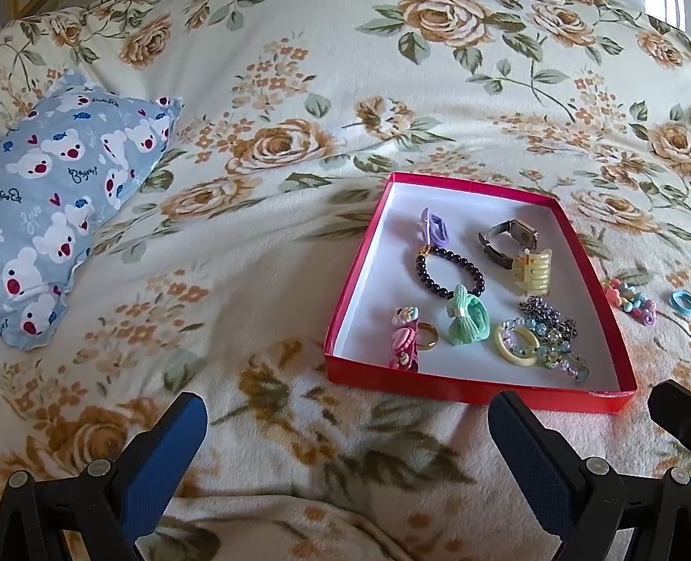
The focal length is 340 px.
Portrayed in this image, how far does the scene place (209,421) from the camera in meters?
0.220

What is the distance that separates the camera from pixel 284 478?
0.196 metres

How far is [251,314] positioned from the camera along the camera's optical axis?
0.280 metres

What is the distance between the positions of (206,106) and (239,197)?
9.79 inches

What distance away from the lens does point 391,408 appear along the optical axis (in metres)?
0.205

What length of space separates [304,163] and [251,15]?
0.337m

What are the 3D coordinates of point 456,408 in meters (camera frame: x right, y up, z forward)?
(0.071, -0.081, 0.200)

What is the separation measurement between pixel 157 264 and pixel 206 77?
0.413 meters

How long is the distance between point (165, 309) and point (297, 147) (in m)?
0.357

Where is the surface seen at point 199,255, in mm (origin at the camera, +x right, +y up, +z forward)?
(-170, 30, 372)

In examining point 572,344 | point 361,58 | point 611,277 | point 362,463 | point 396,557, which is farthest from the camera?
point 361,58

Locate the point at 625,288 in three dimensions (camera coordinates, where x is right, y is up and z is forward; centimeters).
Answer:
(27.7, -0.4, 25.7)

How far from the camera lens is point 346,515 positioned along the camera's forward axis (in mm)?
175

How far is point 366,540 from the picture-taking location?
15.9 cm

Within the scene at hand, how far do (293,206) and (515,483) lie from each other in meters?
0.386

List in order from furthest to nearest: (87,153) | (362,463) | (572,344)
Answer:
(87,153) → (572,344) → (362,463)

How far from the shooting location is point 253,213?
1.409 feet

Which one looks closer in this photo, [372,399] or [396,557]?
[396,557]

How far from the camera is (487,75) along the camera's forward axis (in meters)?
0.508

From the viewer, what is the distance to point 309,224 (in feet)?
1.242

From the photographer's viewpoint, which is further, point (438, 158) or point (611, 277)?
point (438, 158)

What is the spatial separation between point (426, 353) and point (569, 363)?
11.0 cm

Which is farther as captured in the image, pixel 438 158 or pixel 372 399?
pixel 438 158
